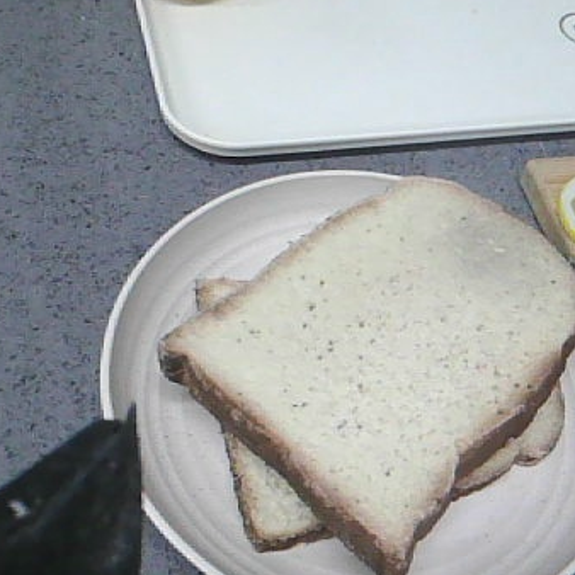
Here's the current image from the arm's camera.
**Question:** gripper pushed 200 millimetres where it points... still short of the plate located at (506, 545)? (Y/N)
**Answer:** N

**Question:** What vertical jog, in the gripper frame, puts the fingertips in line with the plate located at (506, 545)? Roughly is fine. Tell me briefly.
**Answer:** It's 5 inches down in the gripper's frame.

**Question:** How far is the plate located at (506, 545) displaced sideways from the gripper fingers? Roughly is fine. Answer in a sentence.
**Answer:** To be in line with the plate located at (506, 545), the fingertips should slide 2 inches right.

